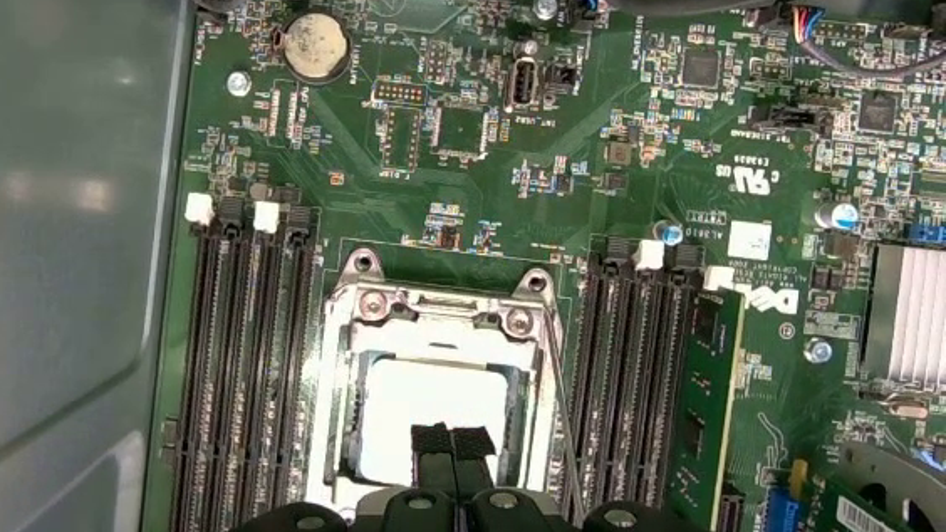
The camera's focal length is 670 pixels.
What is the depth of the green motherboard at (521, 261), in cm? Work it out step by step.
Real size: about 22.7 cm
Endpoints: (171, 261), (876, 261)
Size in the image = 876 - 171 = 705 px
Depth = focal length * real size / size in the image = 670 * 22.7 / 705 = 21.6 cm
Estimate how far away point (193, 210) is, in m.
0.20
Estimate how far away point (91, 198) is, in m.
0.16
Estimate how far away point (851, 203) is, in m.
0.21
